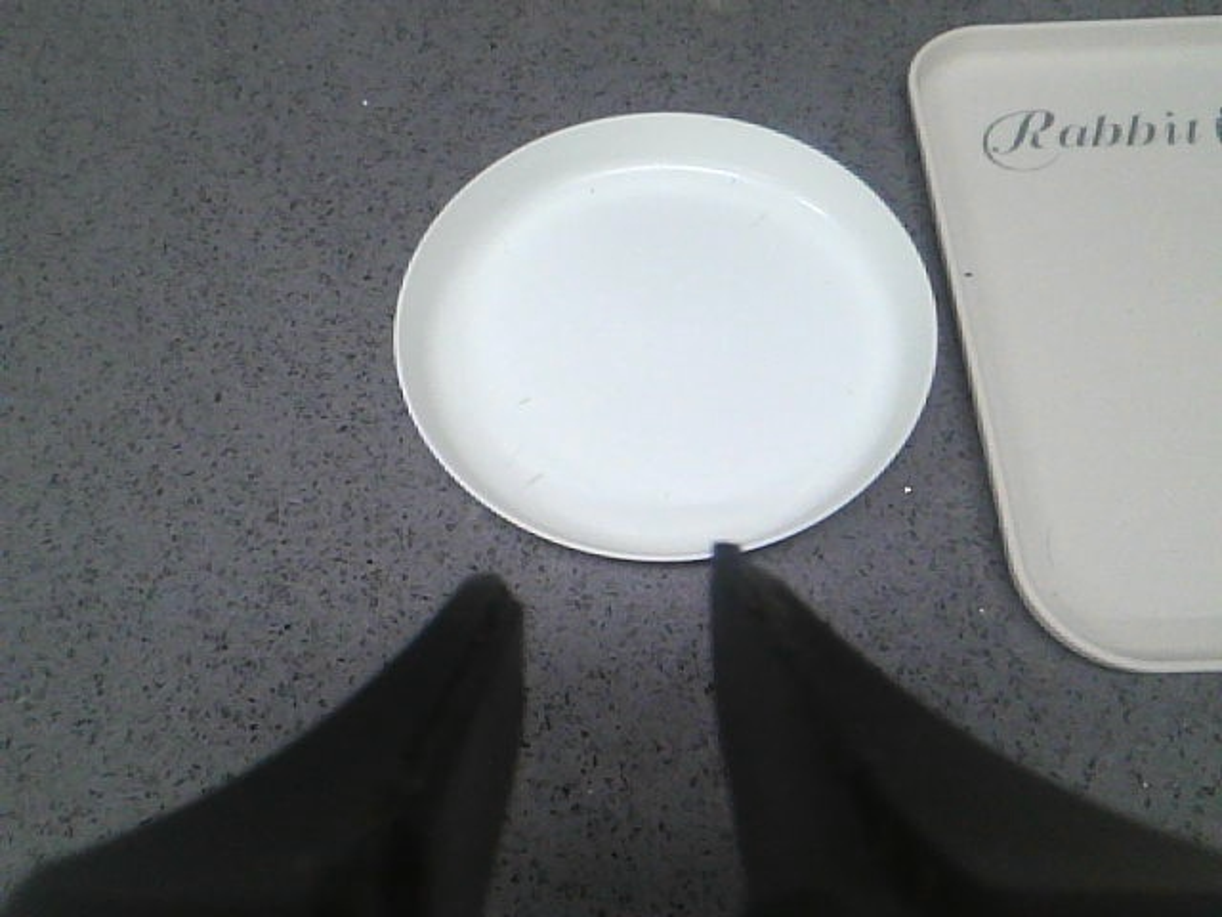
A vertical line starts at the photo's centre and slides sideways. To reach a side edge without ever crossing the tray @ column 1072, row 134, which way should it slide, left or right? left
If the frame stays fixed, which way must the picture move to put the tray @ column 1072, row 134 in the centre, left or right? left
